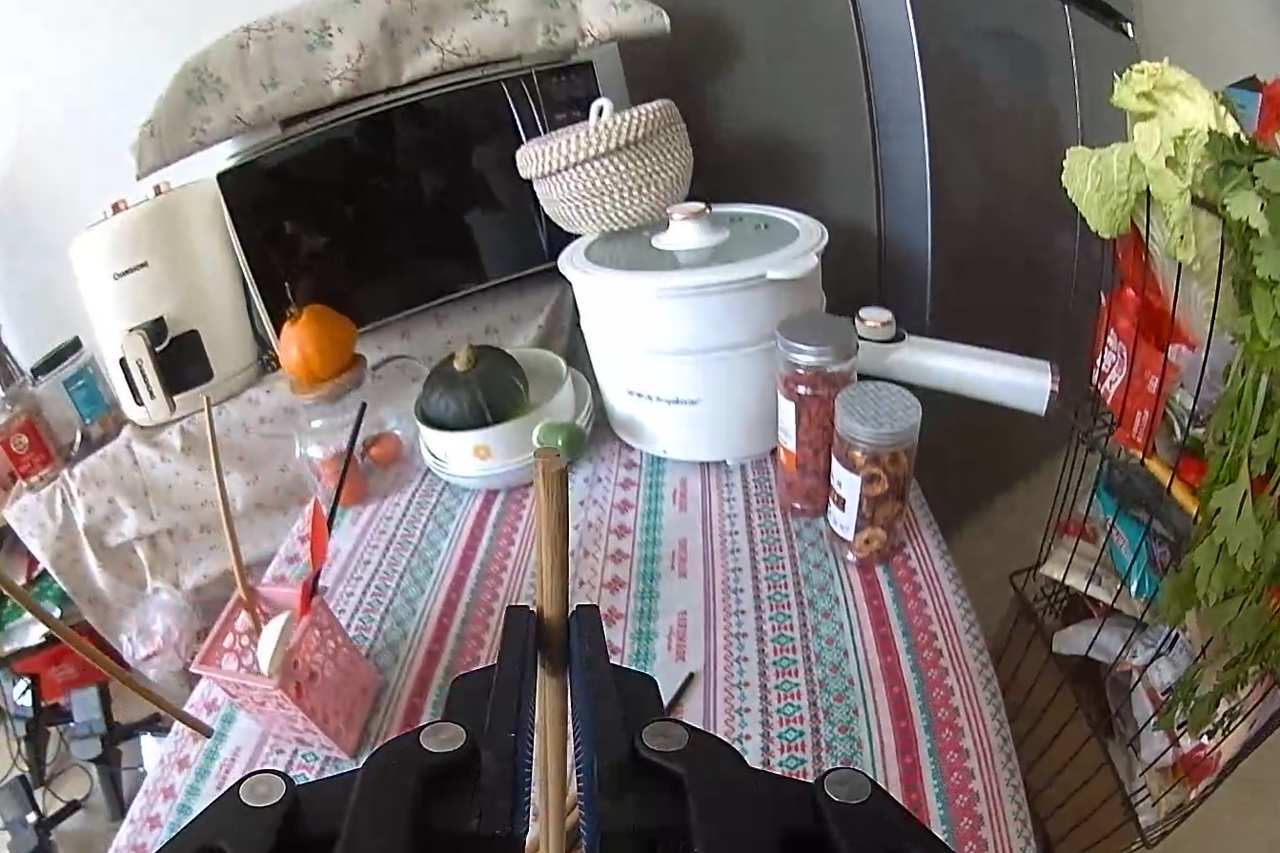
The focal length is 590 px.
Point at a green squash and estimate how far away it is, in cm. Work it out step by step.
Position in the image: (475, 389)
Edge pixels: (422, 387), (528, 387)
Apparent span = 528 - 422 = 106 px
Physical span ≈ 9.7 cm
Distance from the camera = focal length * physical span / apparent span = 590 * 9.7 / 106 = 54.0 cm
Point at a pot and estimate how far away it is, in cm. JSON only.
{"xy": [681, 307], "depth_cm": 40.5}
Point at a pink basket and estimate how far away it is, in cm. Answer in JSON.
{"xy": [321, 694], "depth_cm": 32.2}
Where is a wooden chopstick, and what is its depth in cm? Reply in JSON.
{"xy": [549, 466], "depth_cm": 13.3}
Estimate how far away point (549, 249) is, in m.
0.672
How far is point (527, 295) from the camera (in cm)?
72.8
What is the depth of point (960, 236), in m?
0.458
